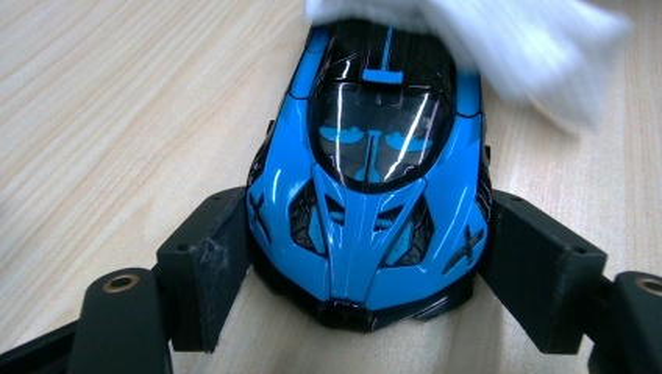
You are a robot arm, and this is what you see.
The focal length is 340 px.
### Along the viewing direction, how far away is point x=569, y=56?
I'd estimate 9.3 cm.

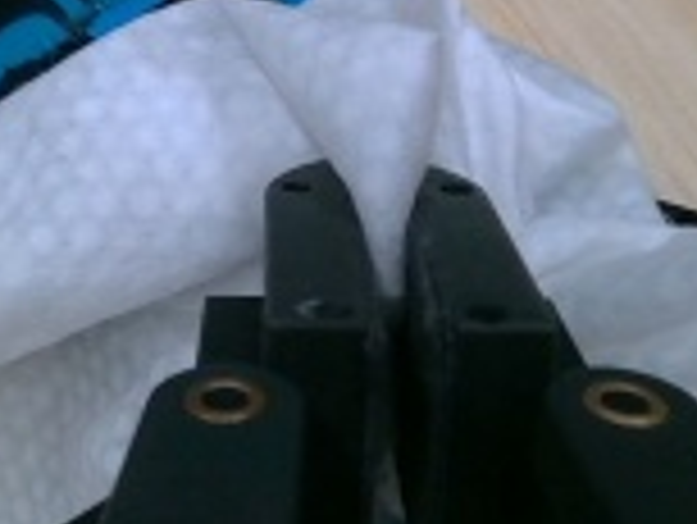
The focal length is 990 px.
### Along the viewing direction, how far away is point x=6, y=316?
I'd estimate 9.2 cm.

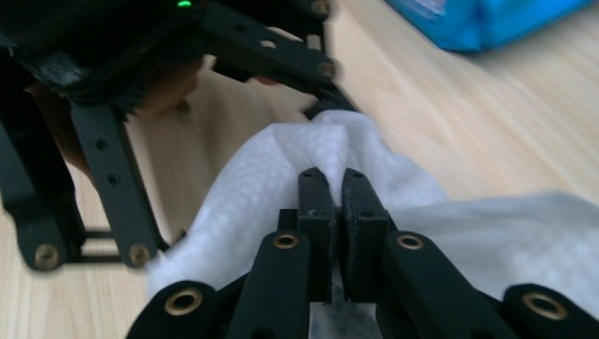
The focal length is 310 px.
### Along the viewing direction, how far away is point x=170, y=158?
I'd estimate 16.1 cm.

